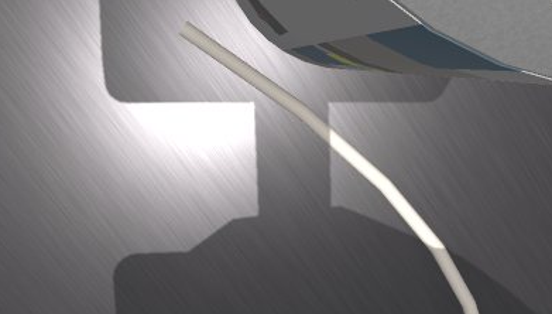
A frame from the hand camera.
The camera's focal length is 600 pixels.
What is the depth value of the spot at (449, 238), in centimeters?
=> ~17.2 centimeters.
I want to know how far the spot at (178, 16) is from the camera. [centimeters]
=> ~15.6 centimeters.
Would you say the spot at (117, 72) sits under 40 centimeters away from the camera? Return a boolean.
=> True
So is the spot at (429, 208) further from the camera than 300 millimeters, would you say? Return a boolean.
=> False
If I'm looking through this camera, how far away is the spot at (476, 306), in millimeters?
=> ~173 millimeters.
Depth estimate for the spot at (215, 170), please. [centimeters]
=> ~16.3 centimeters.
